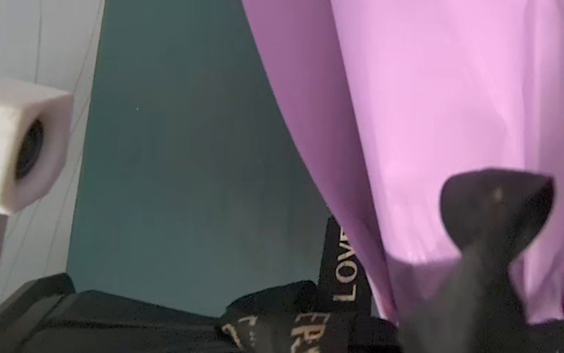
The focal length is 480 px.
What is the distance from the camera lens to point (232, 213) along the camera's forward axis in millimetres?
367

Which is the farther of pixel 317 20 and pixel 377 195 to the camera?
pixel 317 20

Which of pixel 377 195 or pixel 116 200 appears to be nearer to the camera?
pixel 377 195

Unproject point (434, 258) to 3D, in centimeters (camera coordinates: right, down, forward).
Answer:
(4.8, 2.5, 14.8)

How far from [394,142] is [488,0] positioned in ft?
0.173

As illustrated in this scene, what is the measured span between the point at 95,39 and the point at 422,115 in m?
0.613

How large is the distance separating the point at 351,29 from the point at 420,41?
32mm

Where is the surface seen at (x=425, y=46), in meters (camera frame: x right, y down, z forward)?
(0.043, -0.037, 0.139)

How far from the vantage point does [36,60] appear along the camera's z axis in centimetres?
65.5

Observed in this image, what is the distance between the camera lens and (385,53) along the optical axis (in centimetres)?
15.1

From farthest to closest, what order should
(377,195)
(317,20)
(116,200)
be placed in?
(116,200) → (317,20) → (377,195)

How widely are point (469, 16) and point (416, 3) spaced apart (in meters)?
0.019

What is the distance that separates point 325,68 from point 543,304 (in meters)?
0.109

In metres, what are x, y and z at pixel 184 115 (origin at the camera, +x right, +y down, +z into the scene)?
(-0.075, -0.051, 0.444)

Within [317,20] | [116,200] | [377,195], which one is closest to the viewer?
[377,195]

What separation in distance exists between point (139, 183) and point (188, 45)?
141 mm

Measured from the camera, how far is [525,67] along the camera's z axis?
114 mm

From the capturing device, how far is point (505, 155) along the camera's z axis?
124mm

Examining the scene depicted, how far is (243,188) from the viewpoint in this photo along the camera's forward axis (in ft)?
1.171

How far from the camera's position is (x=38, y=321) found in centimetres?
17.9

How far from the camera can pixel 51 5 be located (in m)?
0.647

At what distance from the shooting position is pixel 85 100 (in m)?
0.681
